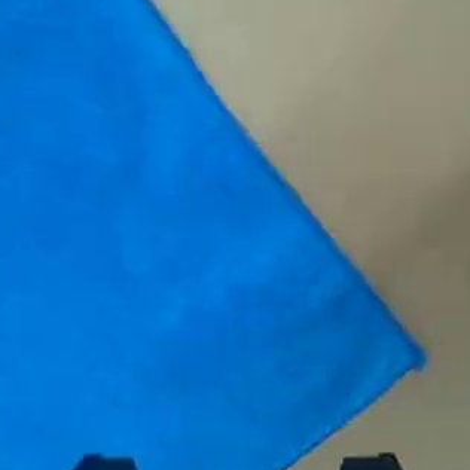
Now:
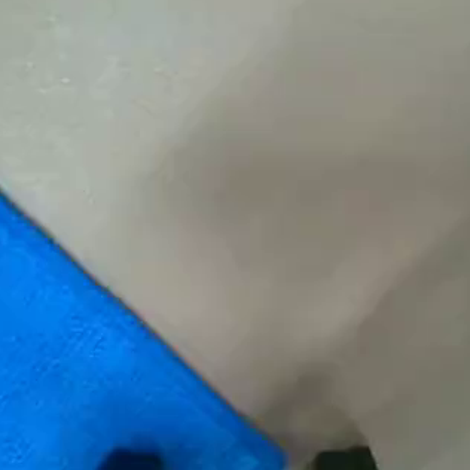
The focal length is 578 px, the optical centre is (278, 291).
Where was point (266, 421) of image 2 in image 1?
[419, 334]
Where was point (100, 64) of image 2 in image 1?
[363, 122]
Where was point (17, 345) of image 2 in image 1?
[284, 278]
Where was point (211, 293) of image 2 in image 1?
[401, 256]
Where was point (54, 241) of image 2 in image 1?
[317, 219]
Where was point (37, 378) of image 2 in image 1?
[292, 299]
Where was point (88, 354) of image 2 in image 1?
[325, 287]
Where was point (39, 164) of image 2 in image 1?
[318, 174]
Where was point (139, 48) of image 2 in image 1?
[386, 115]
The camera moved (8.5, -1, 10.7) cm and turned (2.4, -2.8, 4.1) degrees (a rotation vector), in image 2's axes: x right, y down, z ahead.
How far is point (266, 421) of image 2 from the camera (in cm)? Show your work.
Same point in image 1: (419, 334)
Lens distortion: small
With the camera's turn undone = (419, 334) rotated by (-2.4, 2.8, -4.1) degrees = (454, 348)
Disparity in x = 454 - 266 = 188 px
Pixels from centre = 454 - 278 = 176 px
Depth = (focal length × move right - pixels from centre × move ahead) / disparity = (578 × 8.5 - 176 × 10.7) / 188 = (4913 - 1883.2) / 188 = 3029.8 / 188 = 16.1 cm
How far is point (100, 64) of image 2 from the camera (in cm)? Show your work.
Same point in image 1: (363, 122)
Lens distortion: small
With the camera's turn undone = (363, 122) rotated by (-2.4, 2.8, -4.1) degrees = (379, 140)
Disparity in x = 379 - 100 = 279 px
Pixels from centre = 379 - 278 = 101 px
Depth = (focal length × move right - pixels from centre × move ahead) / disparity = (578 × 8.5 - 101 × 10.7) / 279 = (4913 - 1080.7) / 279 = 3832.3 / 279 = 13.7 cm
